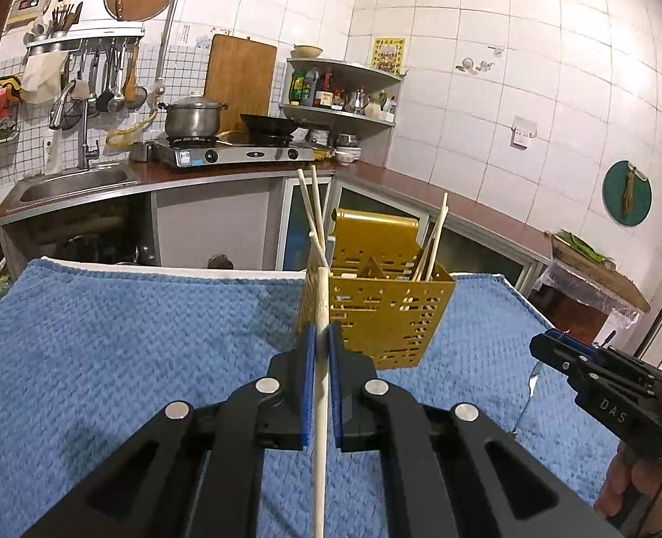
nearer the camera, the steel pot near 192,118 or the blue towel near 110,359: the blue towel
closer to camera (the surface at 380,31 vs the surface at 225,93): the surface at 225,93
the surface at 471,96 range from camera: 1.333 metres
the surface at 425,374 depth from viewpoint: 0.344 metres
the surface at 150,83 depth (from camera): 0.980 metres
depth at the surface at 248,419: 0.065 metres
